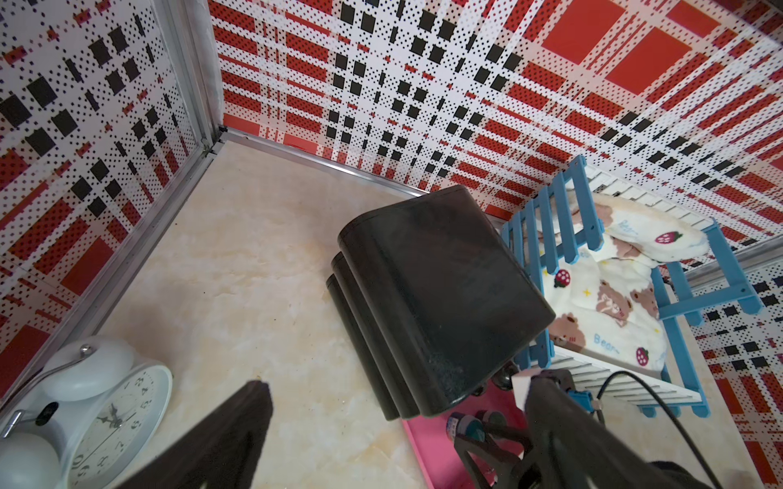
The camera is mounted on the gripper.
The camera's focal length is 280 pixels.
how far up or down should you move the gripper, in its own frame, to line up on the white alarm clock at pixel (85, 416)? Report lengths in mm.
116mm down

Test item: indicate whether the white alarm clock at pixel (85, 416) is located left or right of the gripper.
left

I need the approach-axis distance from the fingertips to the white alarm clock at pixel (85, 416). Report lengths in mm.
67mm

